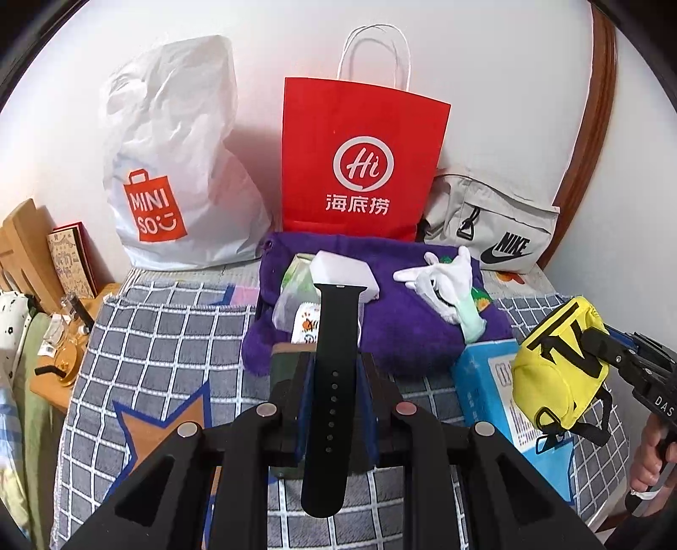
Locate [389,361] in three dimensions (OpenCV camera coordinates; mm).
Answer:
(60, 72, 269)

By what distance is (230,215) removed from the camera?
31.1cm

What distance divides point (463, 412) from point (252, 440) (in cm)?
27.8

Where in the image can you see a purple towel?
(406,322)

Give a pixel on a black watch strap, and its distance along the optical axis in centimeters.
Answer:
[334,381], 12.0 centimeters

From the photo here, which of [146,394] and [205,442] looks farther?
[146,394]

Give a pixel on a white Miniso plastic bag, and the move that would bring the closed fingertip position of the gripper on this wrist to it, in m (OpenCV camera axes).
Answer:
[178, 169], offset (-0.172, -0.172, 0.095)

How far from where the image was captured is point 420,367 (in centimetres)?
27.5

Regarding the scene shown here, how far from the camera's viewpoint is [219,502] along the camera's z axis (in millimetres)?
41

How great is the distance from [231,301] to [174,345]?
0.10m

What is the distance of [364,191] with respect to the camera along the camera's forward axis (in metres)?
0.36

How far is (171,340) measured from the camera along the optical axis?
27.8 cm

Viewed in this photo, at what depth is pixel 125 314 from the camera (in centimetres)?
27.9

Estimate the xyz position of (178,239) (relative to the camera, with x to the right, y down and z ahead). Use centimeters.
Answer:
(-20.4, -7.1, 29.1)

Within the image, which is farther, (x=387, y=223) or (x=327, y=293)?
(x=387, y=223)

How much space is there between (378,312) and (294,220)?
194 millimetres

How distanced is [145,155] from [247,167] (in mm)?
235

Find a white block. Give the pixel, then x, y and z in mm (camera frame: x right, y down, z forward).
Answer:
(345, 275), at (13, -22, 308)

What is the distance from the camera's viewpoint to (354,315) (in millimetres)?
143

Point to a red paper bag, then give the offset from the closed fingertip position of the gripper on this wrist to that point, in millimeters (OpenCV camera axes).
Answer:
[360, 161], offset (36, -218, 195)

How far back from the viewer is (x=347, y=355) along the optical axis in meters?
0.13

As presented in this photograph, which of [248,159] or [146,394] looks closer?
[146,394]
